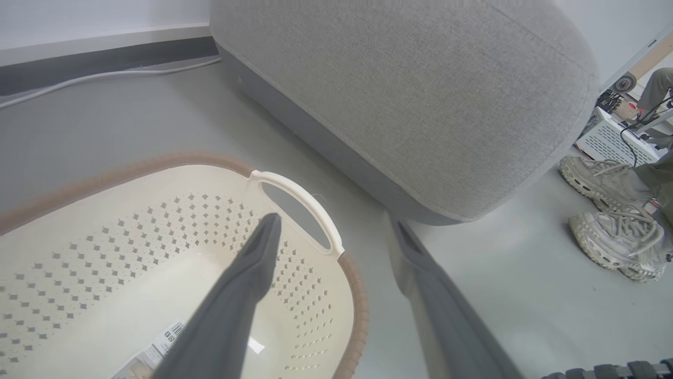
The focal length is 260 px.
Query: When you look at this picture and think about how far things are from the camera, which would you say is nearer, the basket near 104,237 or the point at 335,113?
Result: the basket near 104,237
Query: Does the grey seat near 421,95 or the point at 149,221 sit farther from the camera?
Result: the grey seat near 421,95
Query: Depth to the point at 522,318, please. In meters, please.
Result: approximately 0.457 m
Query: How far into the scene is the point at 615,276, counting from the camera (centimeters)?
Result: approximately 63.7 cm
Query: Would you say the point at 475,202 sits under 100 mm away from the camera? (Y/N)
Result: N
